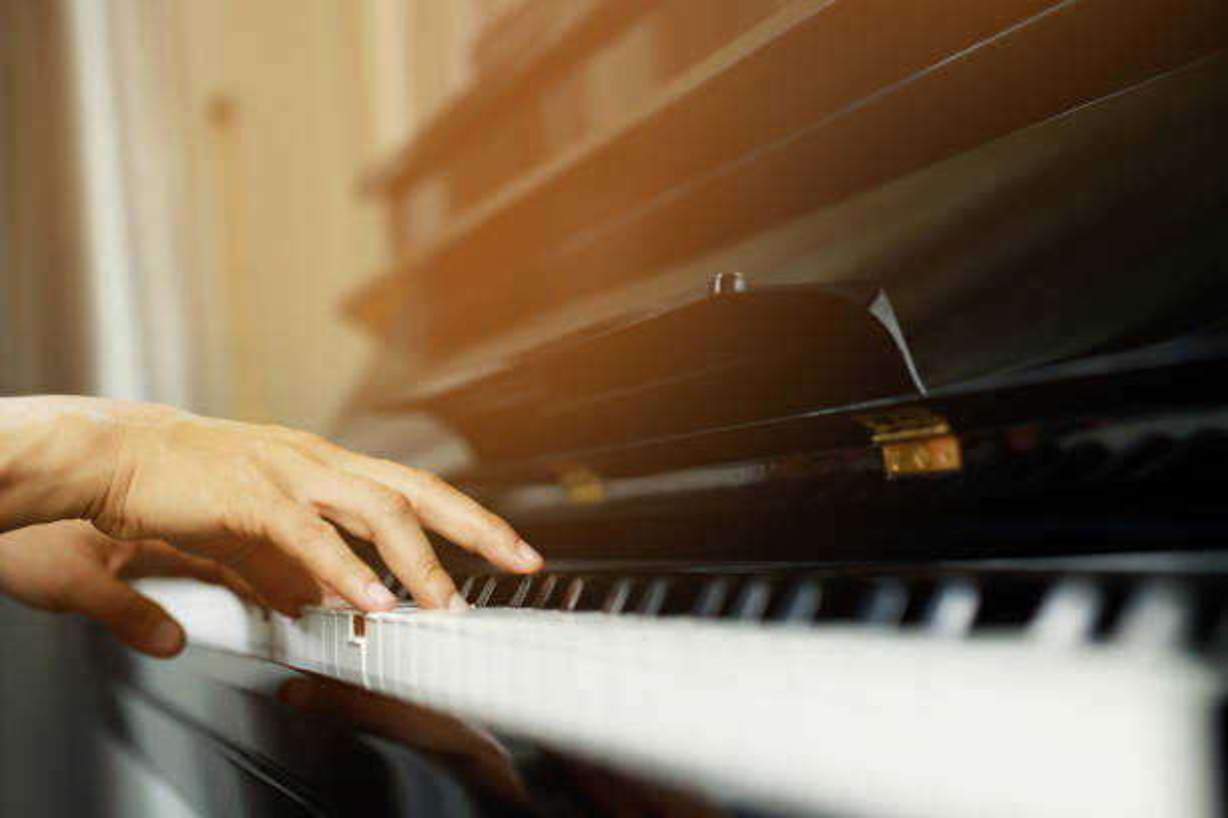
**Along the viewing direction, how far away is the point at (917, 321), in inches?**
28.6

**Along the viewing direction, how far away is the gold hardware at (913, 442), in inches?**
25.7

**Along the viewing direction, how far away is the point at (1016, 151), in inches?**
29.0

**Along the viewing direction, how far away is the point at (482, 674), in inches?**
22.2

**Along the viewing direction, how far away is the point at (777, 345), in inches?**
27.9

